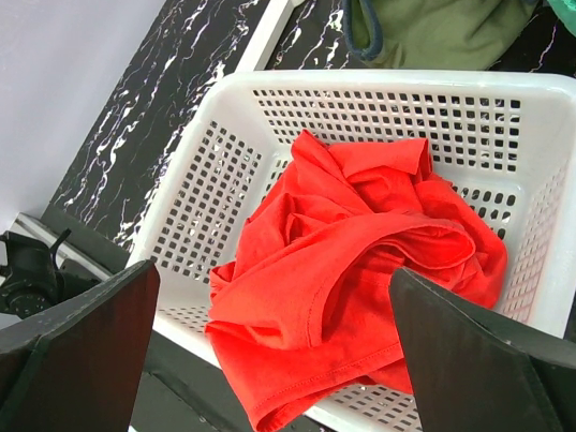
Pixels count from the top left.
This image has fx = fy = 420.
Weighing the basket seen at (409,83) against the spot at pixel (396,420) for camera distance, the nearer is the spot at pixel (396,420).
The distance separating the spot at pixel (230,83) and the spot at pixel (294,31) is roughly 7.7 inches.
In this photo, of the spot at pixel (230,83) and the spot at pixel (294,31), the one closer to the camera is the spot at pixel (230,83).
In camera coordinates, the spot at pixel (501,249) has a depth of 13.1 inches.
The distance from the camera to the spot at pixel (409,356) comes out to 5.1 inches.
